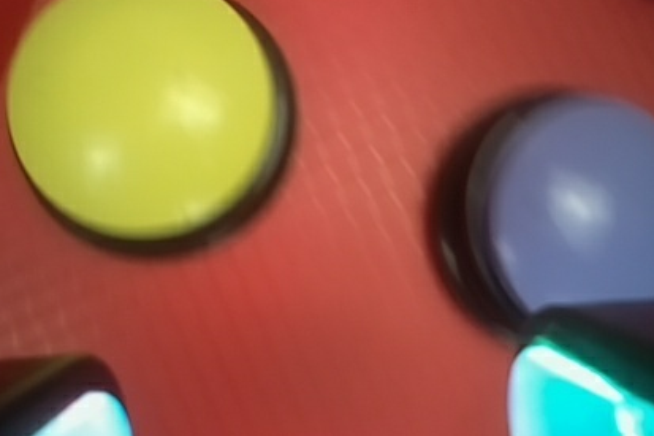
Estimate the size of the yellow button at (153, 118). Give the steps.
Real span ≈ 7.4 cm
Edges: (52, 2), (233, 210)
Span in the image = √((233 − 52)² + (210 − 2)²) = 276 px
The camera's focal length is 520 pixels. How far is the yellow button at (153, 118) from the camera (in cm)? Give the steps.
Distance = focal length × real span ÷ span in the image = 520 × 7.4 ÷ 276 = 13.9 cm
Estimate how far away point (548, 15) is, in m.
0.188
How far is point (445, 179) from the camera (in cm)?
17.4
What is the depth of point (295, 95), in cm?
16.8
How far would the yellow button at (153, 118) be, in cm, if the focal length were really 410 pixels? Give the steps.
Distance = focal length × real span ÷ span in the image = 410 × 7.4 ÷ 276 = 11.0 cm
